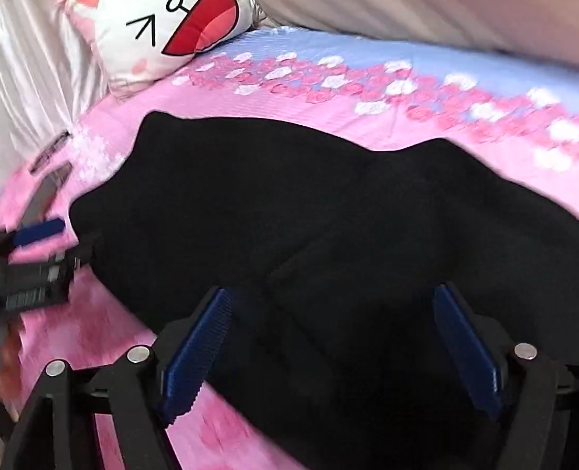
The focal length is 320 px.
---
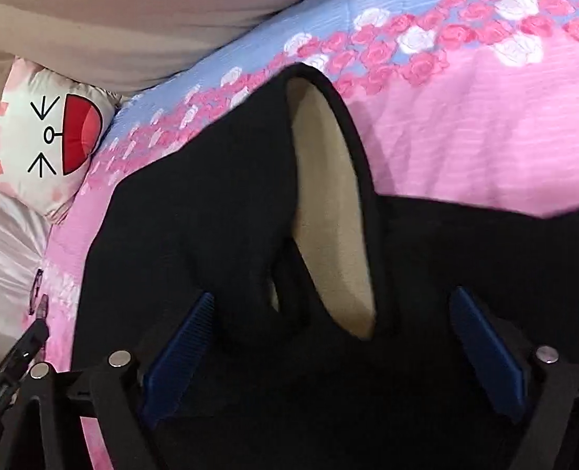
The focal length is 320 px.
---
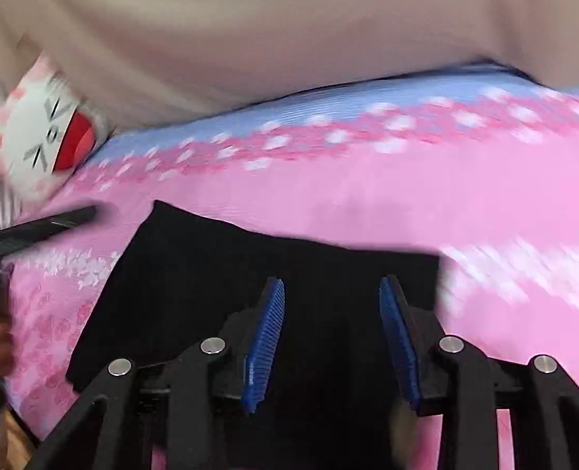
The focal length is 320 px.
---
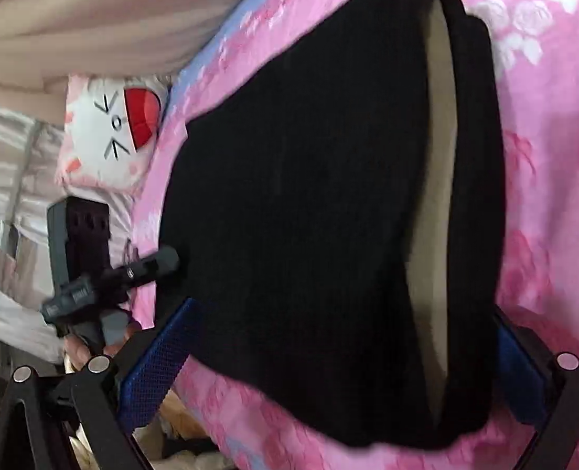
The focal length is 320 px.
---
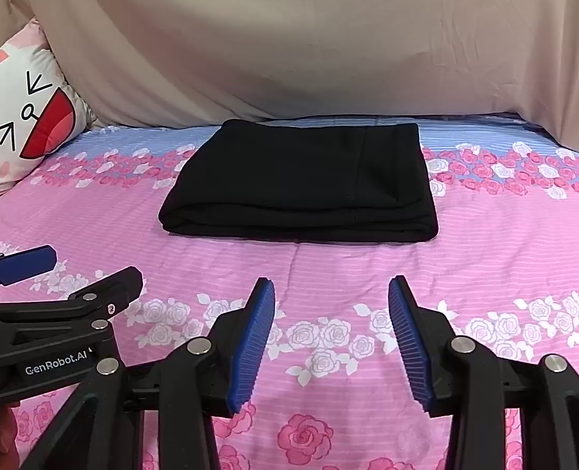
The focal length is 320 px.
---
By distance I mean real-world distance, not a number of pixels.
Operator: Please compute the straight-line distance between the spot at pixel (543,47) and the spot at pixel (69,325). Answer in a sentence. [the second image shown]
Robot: The distance separating the spot at pixel (543,47) and the spot at pixel (69,325) is roughly 63.7 cm.
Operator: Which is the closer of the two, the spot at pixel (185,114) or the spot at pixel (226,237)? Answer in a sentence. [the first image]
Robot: Of the two, the spot at pixel (185,114) and the spot at pixel (226,237), the one nearest the camera is the spot at pixel (226,237).
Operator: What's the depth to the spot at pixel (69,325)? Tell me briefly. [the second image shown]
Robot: The depth of the spot at pixel (69,325) is 40.1 cm.
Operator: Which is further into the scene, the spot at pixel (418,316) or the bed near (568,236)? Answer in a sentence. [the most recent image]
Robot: Of the spot at pixel (418,316) and the bed near (568,236), the more remote from the camera is the bed near (568,236).
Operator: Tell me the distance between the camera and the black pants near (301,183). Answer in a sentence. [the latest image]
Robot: Looking through the camera, the black pants near (301,183) are about 34.7 cm away.
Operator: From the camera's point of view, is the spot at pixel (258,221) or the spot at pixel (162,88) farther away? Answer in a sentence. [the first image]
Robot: Out of the spot at pixel (162,88) and the spot at pixel (258,221), the one further from the camera is the spot at pixel (162,88).
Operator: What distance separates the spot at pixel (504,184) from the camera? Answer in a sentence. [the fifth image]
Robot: The distance from the camera to the spot at pixel (504,184) is 36.3 cm.
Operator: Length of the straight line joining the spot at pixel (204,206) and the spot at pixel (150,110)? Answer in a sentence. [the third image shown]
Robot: Going straight from the spot at pixel (204,206) to the spot at pixel (150,110) covers 28.6 cm.
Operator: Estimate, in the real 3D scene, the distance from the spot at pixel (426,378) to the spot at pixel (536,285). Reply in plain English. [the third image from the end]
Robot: Straight-line distance, the spot at pixel (426,378) to the spot at pixel (536,285): 22.3 cm.
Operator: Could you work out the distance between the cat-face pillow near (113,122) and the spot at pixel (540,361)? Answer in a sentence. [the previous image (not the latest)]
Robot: The cat-face pillow near (113,122) and the spot at pixel (540,361) are 92.7 cm apart.
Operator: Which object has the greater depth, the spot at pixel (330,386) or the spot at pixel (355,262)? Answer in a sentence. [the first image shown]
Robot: Between the spot at pixel (330,386) and the spot at pixel (355,262), the object deeper in the scene is the spot at pixel (355,262).
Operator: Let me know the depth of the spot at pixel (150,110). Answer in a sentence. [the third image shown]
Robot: The estimated depth of the spot at pixel (150,110) from the camera is 57.8 cm.
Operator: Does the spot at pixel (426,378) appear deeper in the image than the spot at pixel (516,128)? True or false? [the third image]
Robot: false
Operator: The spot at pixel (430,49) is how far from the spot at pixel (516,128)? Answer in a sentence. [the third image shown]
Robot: Taking depth into account, the spot at pixel (516,128) and the spot at pixel (430,49) are 18.0 cm apart.
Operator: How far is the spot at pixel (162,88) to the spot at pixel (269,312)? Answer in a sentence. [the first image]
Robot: A straight line from the spot at pixel (162,88) to the spot at pixel (269,312) would be 49.5 cm long.
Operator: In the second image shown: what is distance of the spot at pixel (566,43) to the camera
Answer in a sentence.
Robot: The spot at pixel (566,43) has a depth from the camera of 13.6 cm.
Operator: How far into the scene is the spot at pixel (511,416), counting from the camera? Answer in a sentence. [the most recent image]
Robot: In camera coordinates, the spot at pixel (511,416) has a depth of 17.3 cm.
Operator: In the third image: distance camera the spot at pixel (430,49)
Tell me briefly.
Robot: The spot at pixel (430,49) sits 40.4 cm from the camera.
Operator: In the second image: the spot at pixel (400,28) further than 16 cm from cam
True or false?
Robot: true
